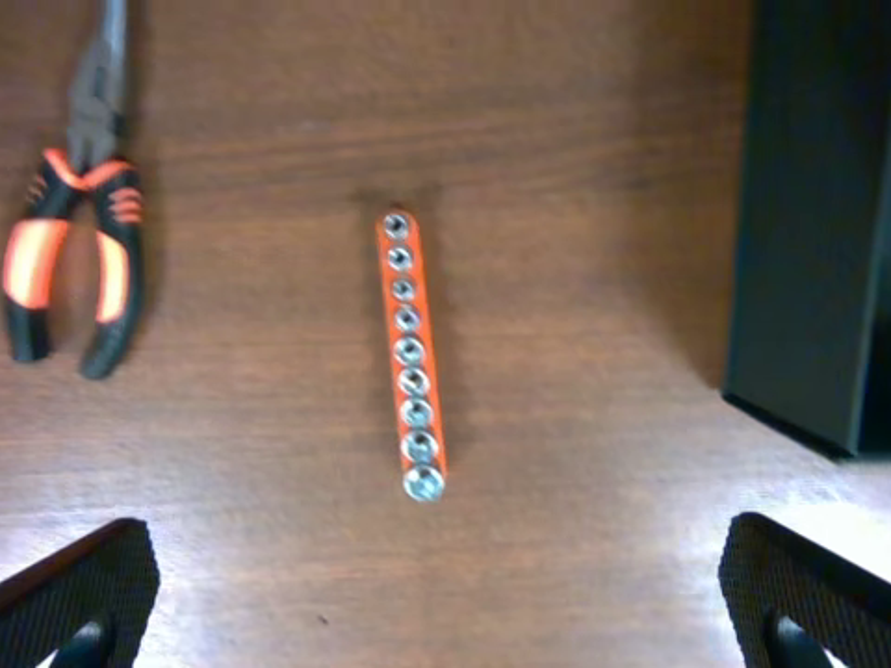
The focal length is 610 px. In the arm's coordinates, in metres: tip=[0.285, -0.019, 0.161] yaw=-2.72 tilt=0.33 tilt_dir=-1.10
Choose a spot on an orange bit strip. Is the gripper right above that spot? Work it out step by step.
Orange bit strip: pixel (409, 353)
Where the gripper would land: (446, 361)
Offset right in the image ≈ -0.016 m
Offset up in the image ≈ 0.006 m
Image right, in the arm's axes = (cos(yaw), sin(yaw)) = (cos(-2.72), sin(-2.72)) = (-0.912, -0.409)
Image up, in the arm's axes = (-sin(yaw), cos(yaw)) = (0.409, -0.912)
Move = offset right * image right + offset up * image up = -0.016 * (-0.912, -0.409) + 0.006 * (0.409, -0.912) = (0.017, 0.001) m
Goal = tip + move = (0.285, -0.019) + (0.017, 0.001) = (0.302, -0.018) m
Distance to move = sqrt(0.017^2 + 0.001^2) = 0.017 m
Lined up (within 0.02 m)? 0.017 < 0.02, so yes
